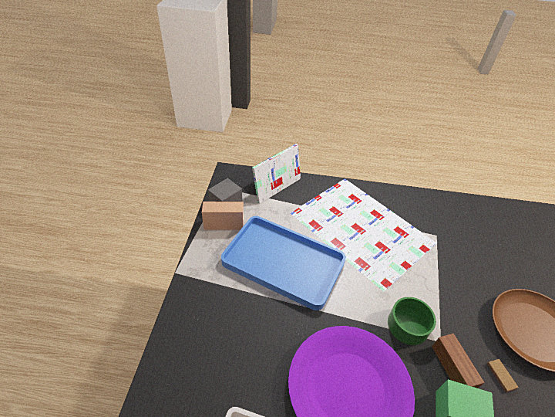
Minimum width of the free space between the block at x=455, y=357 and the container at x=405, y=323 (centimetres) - 1.5 centimetres
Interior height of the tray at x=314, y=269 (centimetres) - 1.5 centimetres
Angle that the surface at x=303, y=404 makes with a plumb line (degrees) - 69 degrees
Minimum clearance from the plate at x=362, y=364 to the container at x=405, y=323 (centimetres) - 3.4 centimetres
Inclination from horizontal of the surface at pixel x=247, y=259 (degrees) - 0 degrees
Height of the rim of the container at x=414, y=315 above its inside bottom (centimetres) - 3.7 centimetres
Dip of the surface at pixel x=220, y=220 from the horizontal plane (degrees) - 90 degrees
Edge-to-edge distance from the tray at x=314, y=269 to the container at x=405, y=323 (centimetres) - 12.4 centimetres
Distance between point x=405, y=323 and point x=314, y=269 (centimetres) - 21.5 centimetres
